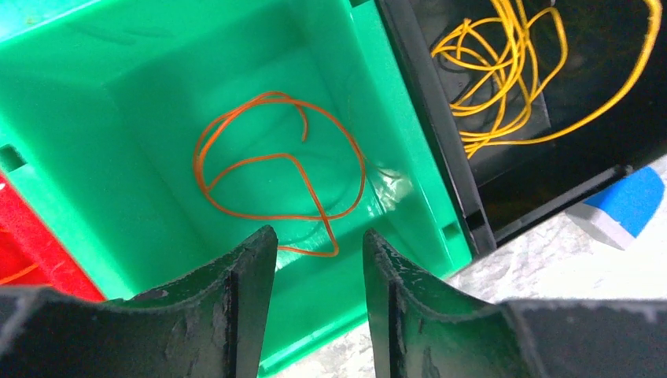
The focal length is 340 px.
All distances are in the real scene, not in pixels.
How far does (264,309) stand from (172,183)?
9.2cm

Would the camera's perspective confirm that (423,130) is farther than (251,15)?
No

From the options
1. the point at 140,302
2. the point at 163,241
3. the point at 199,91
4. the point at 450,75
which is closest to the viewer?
the point at 140,302

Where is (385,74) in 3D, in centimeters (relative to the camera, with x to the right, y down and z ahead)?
(1.7, -3.7, 10.8)

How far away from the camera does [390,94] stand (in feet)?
0.362

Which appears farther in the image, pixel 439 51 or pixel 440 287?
pixel 439 51

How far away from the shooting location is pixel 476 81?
0.196m

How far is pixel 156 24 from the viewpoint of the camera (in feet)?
0.397

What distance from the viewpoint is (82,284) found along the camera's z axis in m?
0.176

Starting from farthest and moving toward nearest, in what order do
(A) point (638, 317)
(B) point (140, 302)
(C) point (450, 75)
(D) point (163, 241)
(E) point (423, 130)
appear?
(C) point (450, 75) → (D) point (163, 241) → (E) point (423, 130) → (B) point (140, 302) → (A) point (638, 317)

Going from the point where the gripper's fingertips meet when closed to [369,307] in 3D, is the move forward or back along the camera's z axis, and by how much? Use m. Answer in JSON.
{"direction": "back", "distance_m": 0.029}

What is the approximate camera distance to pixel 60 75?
0.120 meters

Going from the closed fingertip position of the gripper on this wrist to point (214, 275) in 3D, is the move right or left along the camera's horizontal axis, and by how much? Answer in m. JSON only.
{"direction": "left", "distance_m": 0.025}

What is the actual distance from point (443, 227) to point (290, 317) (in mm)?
98

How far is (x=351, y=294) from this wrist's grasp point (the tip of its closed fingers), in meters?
0.048

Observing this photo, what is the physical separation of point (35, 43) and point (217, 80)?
8.1 centimetres

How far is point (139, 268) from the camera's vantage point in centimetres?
11.9

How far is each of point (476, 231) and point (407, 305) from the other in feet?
0.245

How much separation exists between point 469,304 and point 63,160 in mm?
126

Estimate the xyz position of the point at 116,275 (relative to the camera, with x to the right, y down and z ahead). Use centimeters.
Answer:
(-6.9, 2.7, 10.7)

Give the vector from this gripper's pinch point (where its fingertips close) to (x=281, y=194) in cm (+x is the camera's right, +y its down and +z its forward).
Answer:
(-2.3, -1.5, 4.0)

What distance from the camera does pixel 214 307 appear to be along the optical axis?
7.2cm

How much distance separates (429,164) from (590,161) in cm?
13.3

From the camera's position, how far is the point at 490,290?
0.783ft

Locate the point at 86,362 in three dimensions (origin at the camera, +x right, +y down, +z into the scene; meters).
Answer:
(-0.029, 0.020, 0.040)

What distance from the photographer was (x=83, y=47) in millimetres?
110
